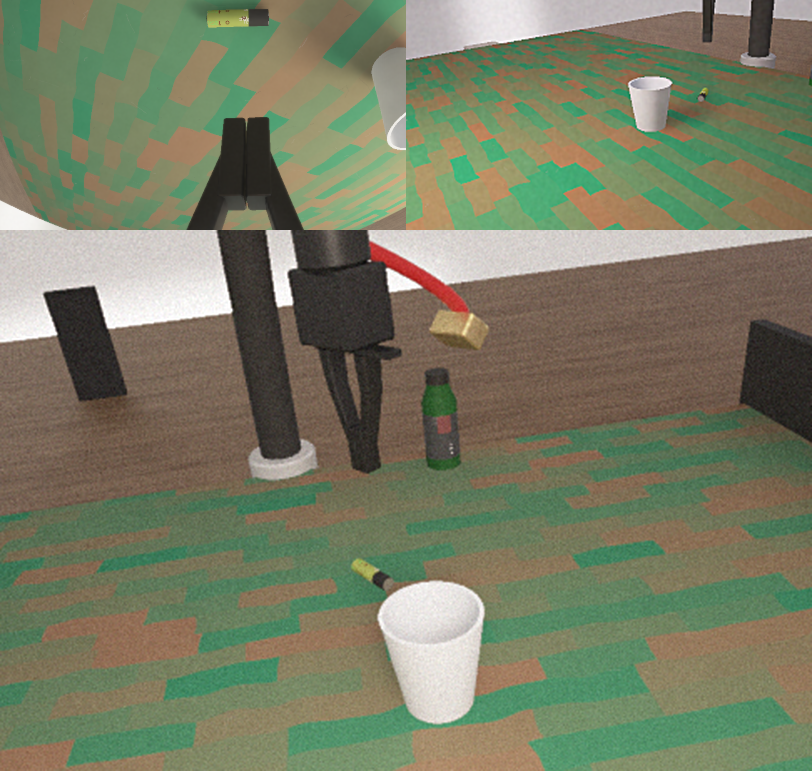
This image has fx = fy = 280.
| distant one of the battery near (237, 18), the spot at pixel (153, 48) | The spot at pixel (153, 48) |
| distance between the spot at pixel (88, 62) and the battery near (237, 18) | 6.8 inches |
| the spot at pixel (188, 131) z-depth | 14.1 inches |
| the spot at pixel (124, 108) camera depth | 13.3 inches |
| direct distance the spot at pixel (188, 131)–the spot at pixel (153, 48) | 5.1 inches |
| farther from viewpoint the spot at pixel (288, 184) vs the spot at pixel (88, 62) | The spot at pixel (288, 184) |
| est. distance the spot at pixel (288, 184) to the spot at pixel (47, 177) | 20.0 inches |
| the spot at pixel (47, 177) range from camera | 22.2 inches |
